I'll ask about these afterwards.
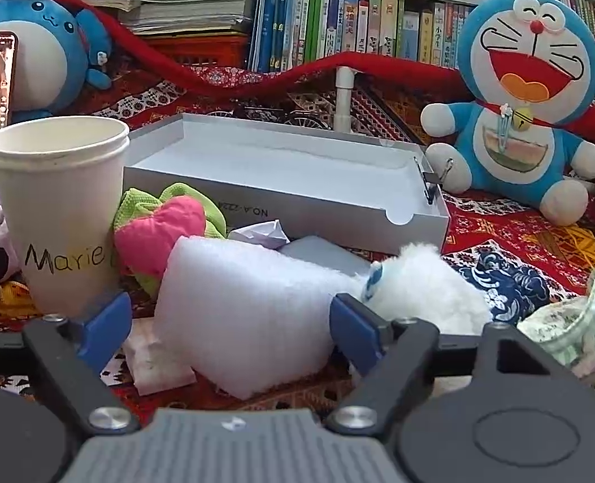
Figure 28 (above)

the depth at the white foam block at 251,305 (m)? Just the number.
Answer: 0.15
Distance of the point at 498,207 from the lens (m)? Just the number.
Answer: 0.42
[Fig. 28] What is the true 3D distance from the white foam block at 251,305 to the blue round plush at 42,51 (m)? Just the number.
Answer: 0.52
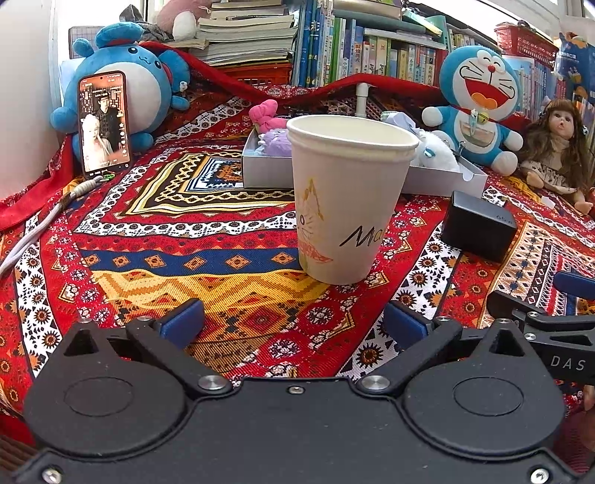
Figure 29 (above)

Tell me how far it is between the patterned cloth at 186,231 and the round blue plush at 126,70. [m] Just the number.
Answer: 0.33
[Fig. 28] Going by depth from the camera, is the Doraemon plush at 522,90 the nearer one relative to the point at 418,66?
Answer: Yes.
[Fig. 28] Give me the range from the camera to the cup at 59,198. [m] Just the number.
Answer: 0.16
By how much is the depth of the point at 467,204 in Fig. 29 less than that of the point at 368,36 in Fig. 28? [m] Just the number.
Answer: 0.35
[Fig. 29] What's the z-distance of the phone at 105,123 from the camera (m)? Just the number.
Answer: 0.31
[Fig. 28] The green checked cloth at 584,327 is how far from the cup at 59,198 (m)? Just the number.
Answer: 0.24
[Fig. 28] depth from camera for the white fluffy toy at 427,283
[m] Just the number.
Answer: 0.16
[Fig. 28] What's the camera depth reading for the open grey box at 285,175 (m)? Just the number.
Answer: 0.43
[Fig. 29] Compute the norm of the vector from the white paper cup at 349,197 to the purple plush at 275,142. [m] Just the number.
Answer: 0.19
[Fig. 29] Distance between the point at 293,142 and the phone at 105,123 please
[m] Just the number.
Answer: 0.35
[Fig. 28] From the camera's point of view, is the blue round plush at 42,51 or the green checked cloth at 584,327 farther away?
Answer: blue round plush
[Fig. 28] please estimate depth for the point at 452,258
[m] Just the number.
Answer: 0.31
